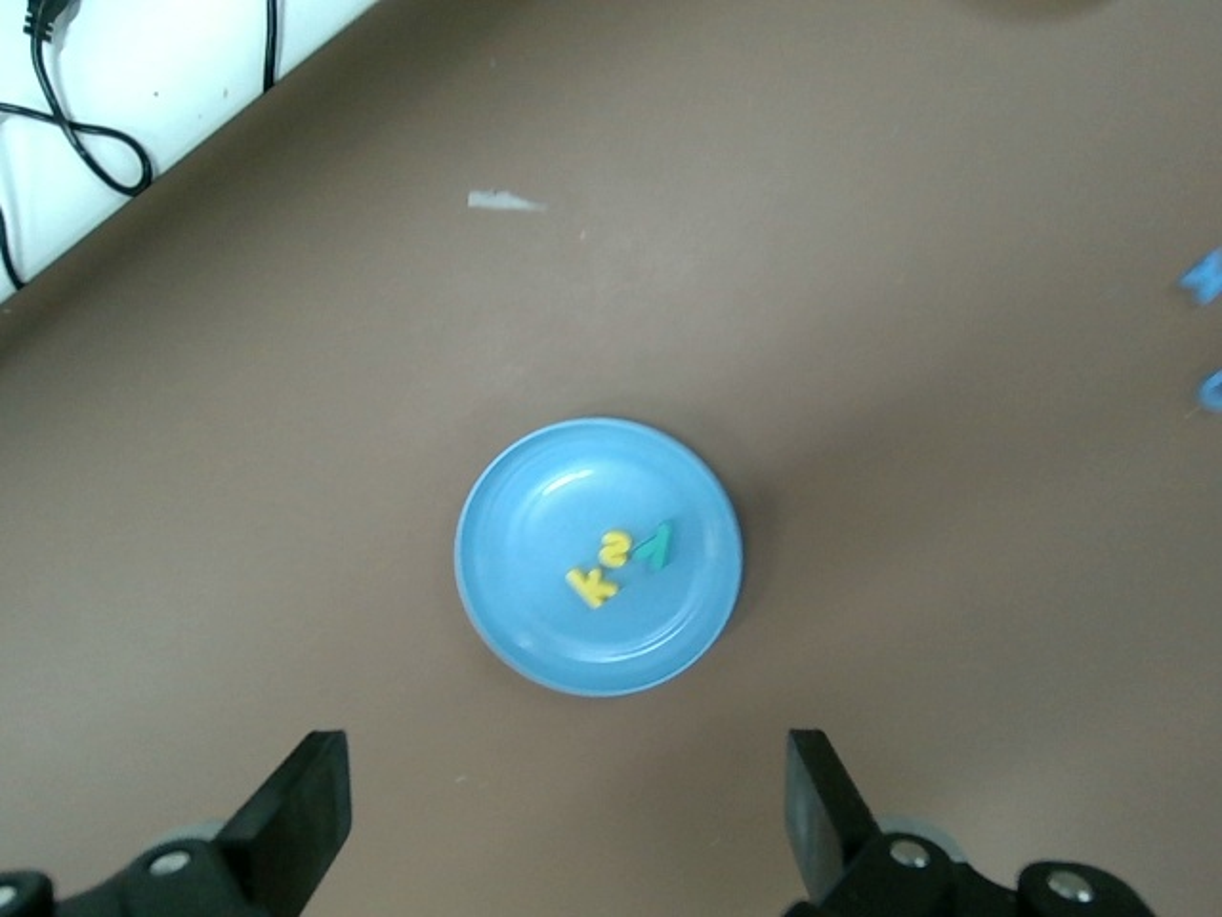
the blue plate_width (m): 0.199
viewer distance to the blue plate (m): 0.522
